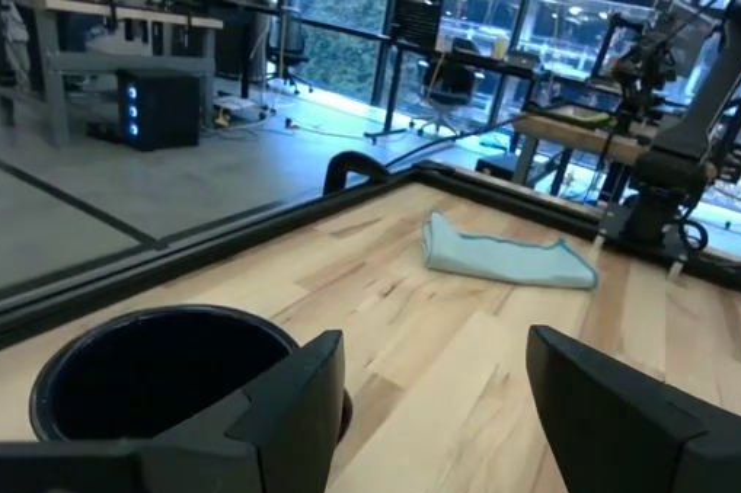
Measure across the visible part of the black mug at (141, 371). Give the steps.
True size ≈ 9.7 cm
Edge pixels: (34, 428), (252, 314)
Size in pixels = √((252 - 34)² + (428 - 314)²) = 246 px
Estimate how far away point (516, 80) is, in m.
3.830
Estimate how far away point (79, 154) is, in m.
2.724
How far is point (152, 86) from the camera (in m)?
2.830
